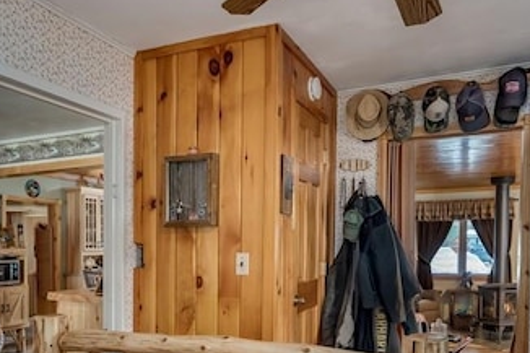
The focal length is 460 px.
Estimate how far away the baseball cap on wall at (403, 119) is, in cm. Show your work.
Edges: (400, 92), (400, 141)
Physical span ≈ 34.2 cm
Span in pixels = 141 - 92 = 49 px
Depth = focal length × physical span / span in pixels = 460 × 34.2 / 49 = 321.1 cm
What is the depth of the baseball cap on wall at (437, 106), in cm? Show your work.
Edges: (433, 86), (439, 132)
Physical span ≈ 31.3 cm
Span in pixels = √((439 - 433)² + (132 - 86)²) = 46 px
Depth = focal length × physical span / span in pixels = 460 × 31.3 / 46 = 313.0 cm
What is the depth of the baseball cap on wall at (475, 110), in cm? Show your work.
Edges: (464, 84), (478, 132)
Physical span ≈ 32.4 cm
Span in pixels = √((478 - 464)² + (132 - 84)²) = 50 px
Depth = focal length × physical span / span in pixels = 460 × 32.4 / 50 = 298.1 cm
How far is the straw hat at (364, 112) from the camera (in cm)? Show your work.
Edges: (366, 89), (366, 142)
Physical span ≈ 37.4 cm
Span in pixels = 142 - 89 = 53 px
Depth = focal length × physical span / span in pixels = 460 × 37.4 / 53 = 324.6 cm
